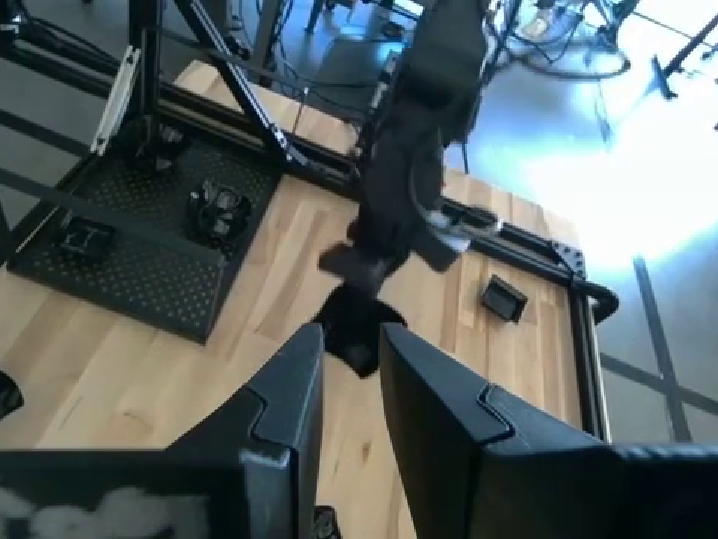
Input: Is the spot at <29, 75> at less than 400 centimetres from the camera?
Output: yes
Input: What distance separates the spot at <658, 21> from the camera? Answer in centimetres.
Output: It's about 425.0 centimetres away.
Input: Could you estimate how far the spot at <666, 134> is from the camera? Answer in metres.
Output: It's about 3.591 metres away.
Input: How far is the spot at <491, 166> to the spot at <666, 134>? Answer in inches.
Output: I get 71.5 inches.
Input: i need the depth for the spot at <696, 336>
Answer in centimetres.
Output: Estimated at 231.2 centimetres.
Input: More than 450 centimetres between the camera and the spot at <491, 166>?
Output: no
